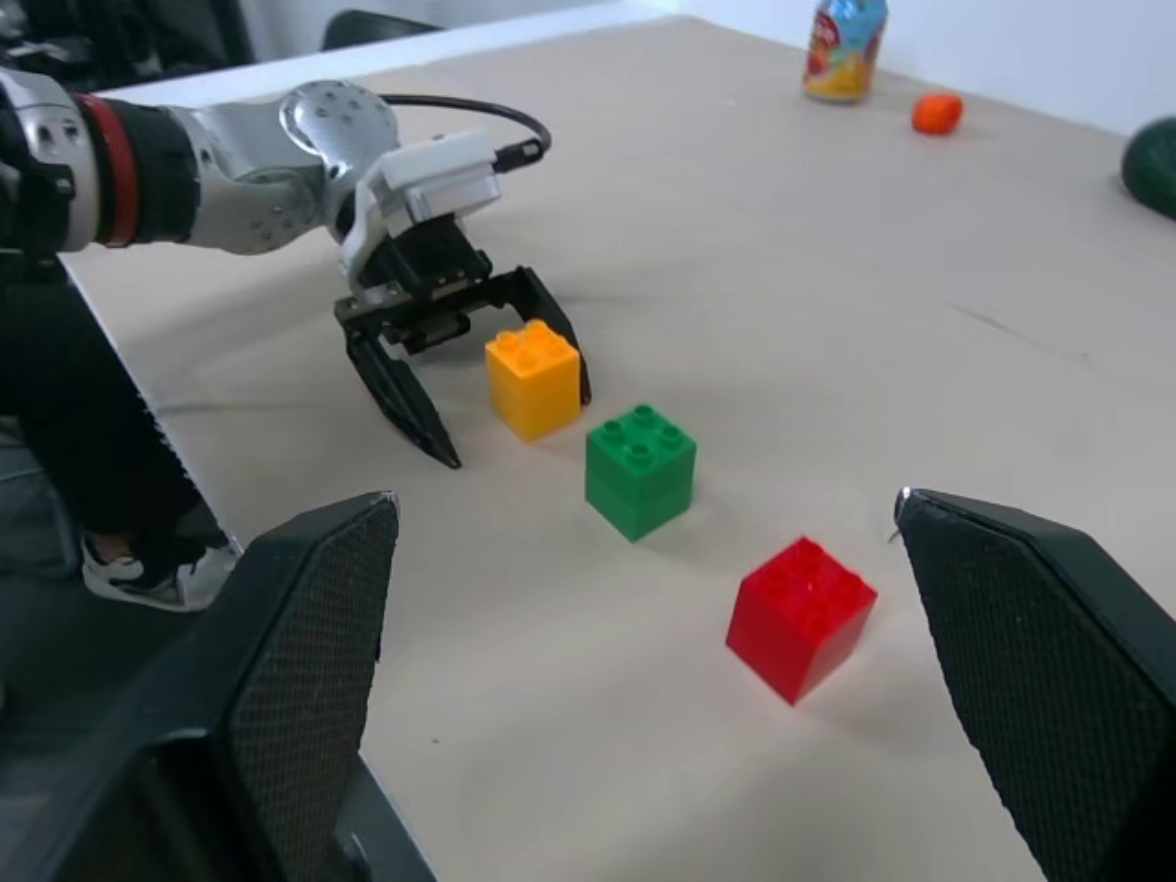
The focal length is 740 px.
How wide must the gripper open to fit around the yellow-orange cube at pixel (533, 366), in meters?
0.043m
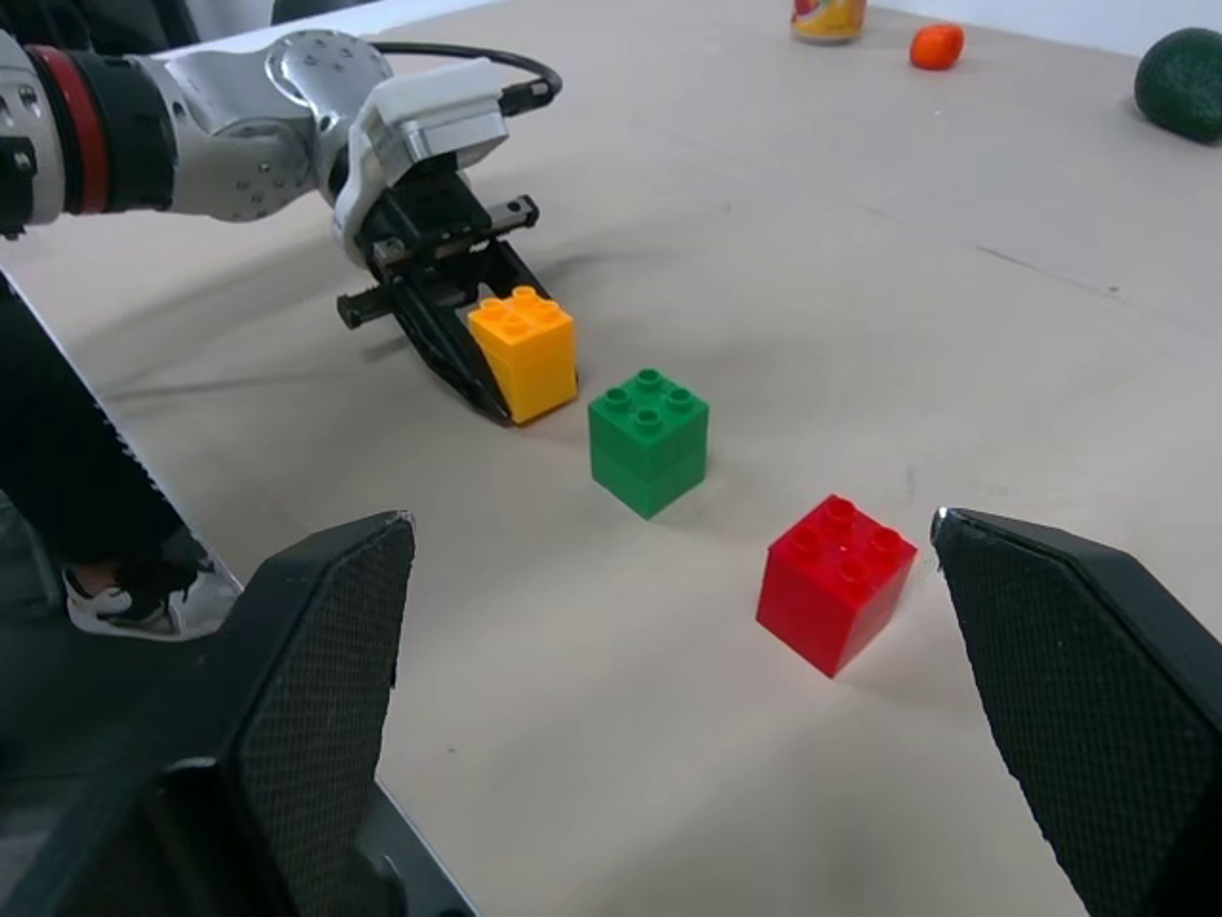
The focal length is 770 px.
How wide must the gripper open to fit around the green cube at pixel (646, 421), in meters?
0.049m
